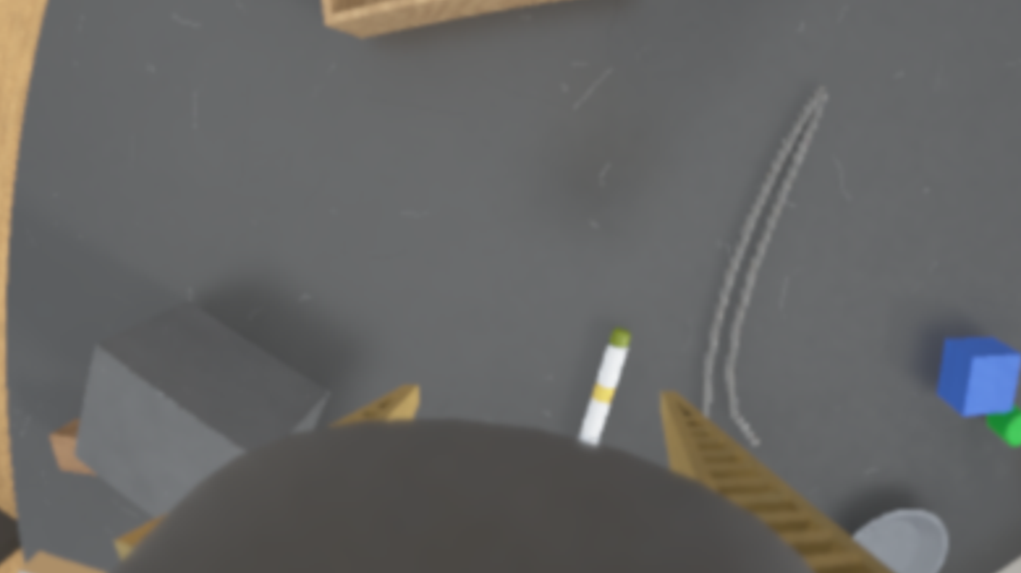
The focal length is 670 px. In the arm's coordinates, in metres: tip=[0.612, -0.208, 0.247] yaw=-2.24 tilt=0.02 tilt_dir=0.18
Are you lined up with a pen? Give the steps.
Pen: at (606, 383)
Going straight down, the gripper lands at: (574, 243)
Gap right in the image ≈ 0.017 m
Gap up in the image ≈ -0.071 m
Image right, in the arm's axes = (cos(yaw), sin(yaw)) = (cos(-2.24), sin(-2.24)) = (-0.620, -0.784)
Image up, in the arm's axes = (-sin(yaw), cos(yaw)) = (0.784, -0.620)
Move = gap right · image right + gap up · image up = 0.017 · (-0.620, -0.784) + (-0.071) · (0.784, -0.620) = (-0.066, 0.031) m
New position = tip + move = (0.612, -0.208) + (-0.066, 0.031) = (0.546, -0.177) m
Distance to move = √((-0.066)² + 0.031²) = 0.073 m
Lined up (within 0.02 m)? 0.073 ≥ 0.02, so no
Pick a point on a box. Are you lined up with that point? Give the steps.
Box: at (184, 404)
Going straight down, the gripper lands at: (574, 243)
Gap right in the image ≈ -0.179 m
Gap up in the image ≈ -0.064 m
Image right, in the arm's axes = (cos(yaw), sin(yaw)) = (cos(-2.24), sin(-2.24)) = (-0.620, -0.784)
Image up, in the arm's axes = (-sin(yaw), cos(yaw)) = (0.784, -0.620)
Move = gap right · image right + gap up · image up = -0.179 · (-0.620, -0.784) + (-0.064) · (0.784, -0.620) = (0.061, 0.180) m
New position = tip + move = (0.612, -0.208) + (0.061, 0.180) = (0.673, -0.028) m
Distance to move = √(0.061² + 0.180²) = 0.190 m
Lined up (within 0.02 m)? 0.190 ≥ 0.02, so no
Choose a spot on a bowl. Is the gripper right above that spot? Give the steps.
Bowl: at (907, 545)
Going straight down, the gripper lands at: (574, 243)
Gap right in the image ≈ 0.211 m
Gap up in the image ≈ -0.190 m
Image right, in the arm's axes = (cos(yaw), sin(yaw)) = (cos(-2.24), sin(-2.24)) = (-0.620, -0.784)
Image up, in the arm's axes = (-sin(yaw), cos(yaw)) = (0.784, -0.620)
Move = gap right · image right + gap up · image up = 0.211 · (-0.620, -0.784) + (-0.190) · (0.784, -0.620) = (-0.280, -0.048) m
New position = tip + move = (0.612, -0.208) + (-0.280, -0.048) = (0.332, -0.256) m
Distance to move = √((-0.280)² + (-0.048)²) = 0.284 m
Lined up (within 0.02 m)? 0.284 ≥ 0.02, so no
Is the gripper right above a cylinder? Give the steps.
Cylinder: at (1011, 425)
Going straight down, the gripper lands at: (574, 243)
Gap right in the image ≈ 0.252 m
Gap up in the image ≈ -0.098 m
Image right, in the arm's axes = (cos(yaw), sin(yaw)) = (cos(-2.24), sin(-2.24)) = (-0.620, -0.784)
Image up, in the arm's axes = (-sin(yaw), cos(yaw)) = (0.784, -0.620)
Move = gap right · image right + gap up · image up = 0.252 · (-0.620, -0.784) + (-0.098) · (0.784, -0.620) = (-0.233, -0.137) m
New position = tip + move = (0.612, -0.208) + (-0.233, -0.137) = (0.379, -0.345) m
Distance to move = √((-0.233)² + (-0.137)²) = 0.270 m
Lined up (within 0.02 m)? 0.270 ≥ 0.02, so no
